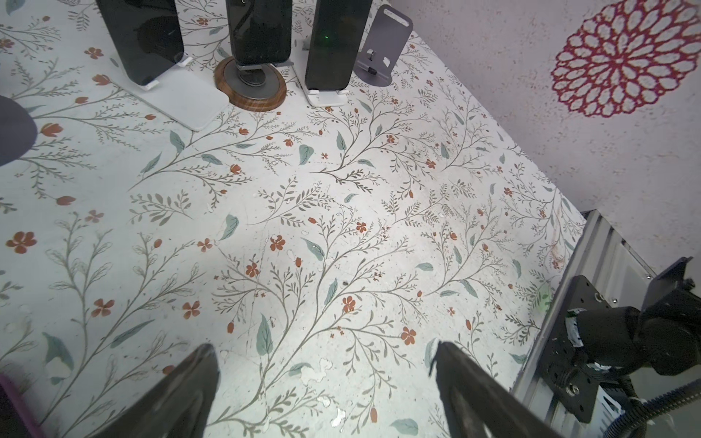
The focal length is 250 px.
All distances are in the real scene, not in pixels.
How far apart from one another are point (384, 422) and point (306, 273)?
5.74 inches

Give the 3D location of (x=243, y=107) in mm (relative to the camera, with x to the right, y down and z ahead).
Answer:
(-110, -131, 314)

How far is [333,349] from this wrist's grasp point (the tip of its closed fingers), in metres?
0.157

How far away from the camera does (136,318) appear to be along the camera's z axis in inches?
7.71

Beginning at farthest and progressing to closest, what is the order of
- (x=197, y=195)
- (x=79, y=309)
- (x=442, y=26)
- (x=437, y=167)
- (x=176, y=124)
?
(x=442, y=26), (x=437, y=167), (x=176, y=124), (x=197, y=195), (x=79, y=309)

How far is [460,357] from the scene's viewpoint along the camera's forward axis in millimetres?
78

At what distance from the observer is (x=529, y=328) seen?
325mm

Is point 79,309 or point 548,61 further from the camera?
point 548,61

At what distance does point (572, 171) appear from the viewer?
20.29 inches

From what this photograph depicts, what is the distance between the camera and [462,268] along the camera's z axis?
0.329m

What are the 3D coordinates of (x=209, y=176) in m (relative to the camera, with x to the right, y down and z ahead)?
(-0.130, -0.041, 0.265)

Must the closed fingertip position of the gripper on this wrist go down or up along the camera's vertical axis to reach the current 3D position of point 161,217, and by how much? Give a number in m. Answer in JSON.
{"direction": "up", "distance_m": 0.050}

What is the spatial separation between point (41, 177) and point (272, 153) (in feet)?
0.680

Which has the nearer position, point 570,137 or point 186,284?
point 186,284

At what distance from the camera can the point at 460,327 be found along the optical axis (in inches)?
11.45

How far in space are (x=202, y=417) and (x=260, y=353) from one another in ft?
0.467

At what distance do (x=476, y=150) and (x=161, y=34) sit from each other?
494 mm

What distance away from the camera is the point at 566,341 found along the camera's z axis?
0.323 meters

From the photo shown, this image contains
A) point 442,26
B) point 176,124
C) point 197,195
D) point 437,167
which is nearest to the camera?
point 197,195

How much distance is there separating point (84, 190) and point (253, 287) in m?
0.171

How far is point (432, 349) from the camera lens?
0.879ft

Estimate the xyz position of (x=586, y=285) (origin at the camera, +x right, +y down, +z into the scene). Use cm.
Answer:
(40.1, 10.1, 38.2)

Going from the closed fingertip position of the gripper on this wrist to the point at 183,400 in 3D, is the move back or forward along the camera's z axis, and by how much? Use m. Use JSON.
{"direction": "back", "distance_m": 0.023}

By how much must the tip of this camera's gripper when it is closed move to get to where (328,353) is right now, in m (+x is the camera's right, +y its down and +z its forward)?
(-0.001, 0.070, 0.138)

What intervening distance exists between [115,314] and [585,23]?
76.5 cm

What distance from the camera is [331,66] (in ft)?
1.107
